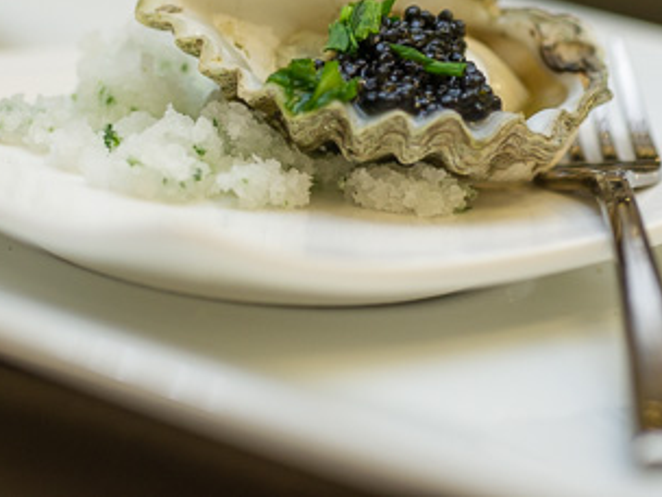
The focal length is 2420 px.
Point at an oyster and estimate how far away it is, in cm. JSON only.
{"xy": [297, 20], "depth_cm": 52.4}
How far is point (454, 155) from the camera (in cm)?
48.1
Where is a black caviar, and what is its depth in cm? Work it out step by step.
Position in the image: (421, 70)
Edge pixels: (319, 62), (501, 103)
Size in the image = √((501 - 319)² + (103 - 62)²) = 187 px
Actual size ≈ 3.8 cm
Depth = focal length × actual size / size in the image = 2420 × 3.8 / 187 = 49.2 cm
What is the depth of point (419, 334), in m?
0.460
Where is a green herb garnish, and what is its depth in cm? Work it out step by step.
Position in the image: (312, 86)
Edge pixels: (266, 79), (356, 88)
Size in the image = √((356 - 266)² + (88 - 79)²) = 90 px
Actual size ≈ 1.8 cm
Depth = focal length × actual size / size in the image = 2420 × 1.8 / 90 = 48.4 cm
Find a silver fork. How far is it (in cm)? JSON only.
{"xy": [639, 280], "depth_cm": 45.1}
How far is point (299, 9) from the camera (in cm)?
52.3
